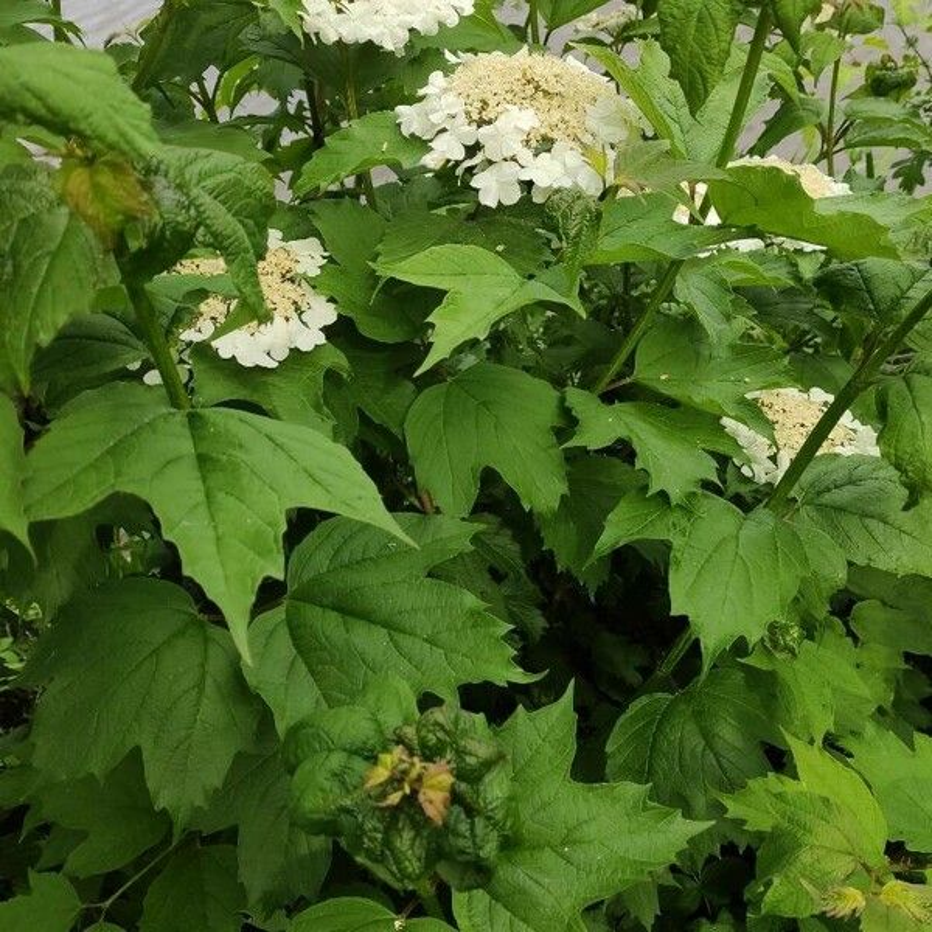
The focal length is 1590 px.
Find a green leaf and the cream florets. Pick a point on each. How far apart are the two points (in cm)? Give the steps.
Green leaf: pixel (198, 483), depth: about 42.8 cm
Cream florets: pixel (521, 123), depth: about 54.4 cm
Gap across the image: about 15.3 cm
Depth gap = 54.4 - 42.8 = 11.6 cm
Straight-line distance = sqrt(gap across the image^2 + depth gap^2) = sqrt(15.3^2 + 11.6^2) = 19.2 cm
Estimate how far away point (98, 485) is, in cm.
42.7
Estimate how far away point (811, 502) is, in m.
0.587
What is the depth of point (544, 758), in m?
0.468
